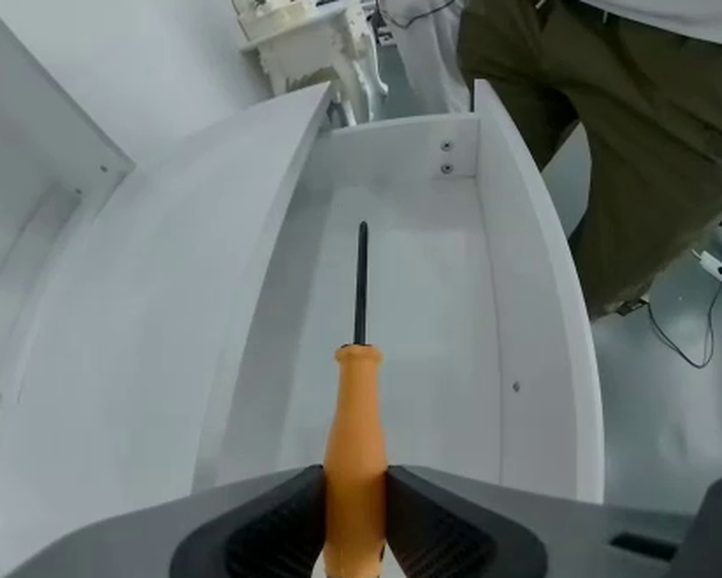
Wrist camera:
distance to the open white drawer at (529,336) minus distance to the spot at pixel (139,385) (centimeters)	3
depth to the spot at pixel (438,320) (centimeters)	23
line length the spot at pixel (127,459) to the screwdriver at (353,455) (centimeters)	13
nearer item, the spot at pixel (524,146) vs the spot at pixel (554,222)	spot at pixel (554,222)
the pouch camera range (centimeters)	Not found.
